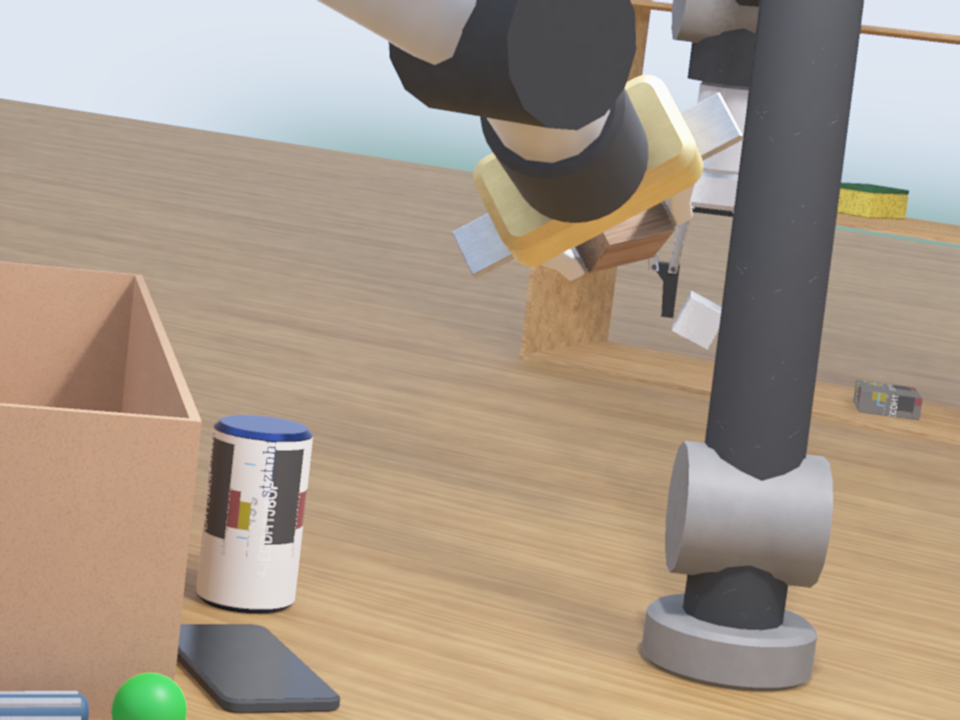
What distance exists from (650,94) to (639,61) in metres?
2.004

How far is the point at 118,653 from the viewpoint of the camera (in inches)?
47.31

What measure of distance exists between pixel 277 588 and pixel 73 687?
26.7 centimetres

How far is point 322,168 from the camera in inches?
221.22

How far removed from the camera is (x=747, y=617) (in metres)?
1.426

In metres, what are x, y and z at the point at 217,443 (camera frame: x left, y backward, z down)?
(0.172, -1.442, 0.055)

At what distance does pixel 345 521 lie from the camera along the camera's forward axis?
5.730 feet

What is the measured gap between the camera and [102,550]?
1190mm

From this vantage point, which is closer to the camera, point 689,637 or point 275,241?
point 689,637

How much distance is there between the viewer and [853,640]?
1572mm

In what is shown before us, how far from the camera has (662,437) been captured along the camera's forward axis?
2.305 m

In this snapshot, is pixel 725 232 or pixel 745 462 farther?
pixel 725 232

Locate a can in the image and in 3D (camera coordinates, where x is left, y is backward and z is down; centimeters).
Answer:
(254, 514), at (14.7, -143.4, 10.1)

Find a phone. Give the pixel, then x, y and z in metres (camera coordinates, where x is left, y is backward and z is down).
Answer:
[251,670], at (0.135, -1.300, 0.183)

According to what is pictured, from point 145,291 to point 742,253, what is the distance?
495 millimetres

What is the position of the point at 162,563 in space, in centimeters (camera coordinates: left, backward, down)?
(17.3, -119.8, 11.1)

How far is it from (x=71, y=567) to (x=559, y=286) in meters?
1.651

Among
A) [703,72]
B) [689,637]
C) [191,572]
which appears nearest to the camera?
[689,637]

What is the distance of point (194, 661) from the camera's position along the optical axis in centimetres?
130.3
